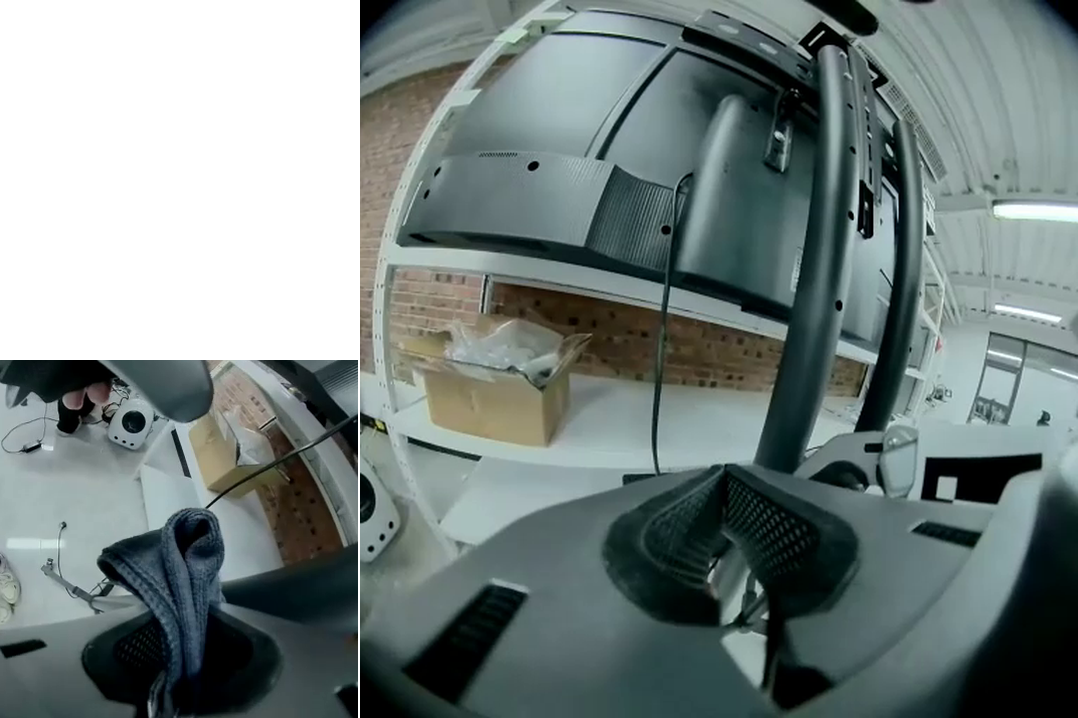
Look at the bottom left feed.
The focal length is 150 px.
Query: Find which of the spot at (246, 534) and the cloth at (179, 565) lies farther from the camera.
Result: spot at (246, 534)
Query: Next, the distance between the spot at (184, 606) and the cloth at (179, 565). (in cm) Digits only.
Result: 2.3
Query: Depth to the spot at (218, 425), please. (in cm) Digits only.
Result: 46.6
